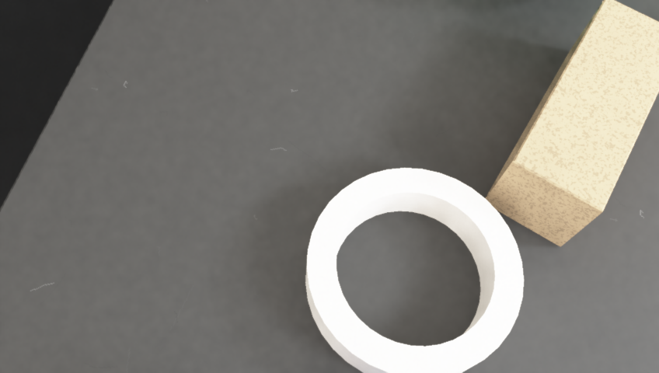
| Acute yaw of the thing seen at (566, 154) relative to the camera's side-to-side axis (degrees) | 58° |
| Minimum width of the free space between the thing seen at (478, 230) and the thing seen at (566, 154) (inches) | 0.4 inches |
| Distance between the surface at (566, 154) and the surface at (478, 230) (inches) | 2.2 inches |
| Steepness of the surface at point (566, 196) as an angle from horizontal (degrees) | 89° |
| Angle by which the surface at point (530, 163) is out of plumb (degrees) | 89° |
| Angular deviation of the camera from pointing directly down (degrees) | 26° |
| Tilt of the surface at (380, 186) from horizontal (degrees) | 0° |
